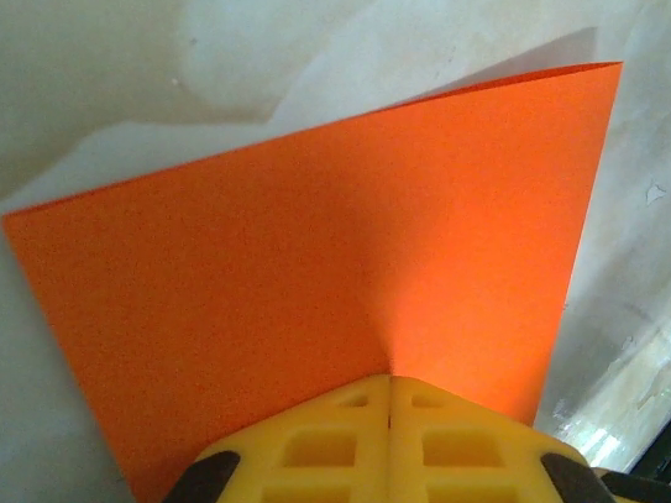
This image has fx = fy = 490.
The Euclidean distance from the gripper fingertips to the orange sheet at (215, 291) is 47 millimetres.
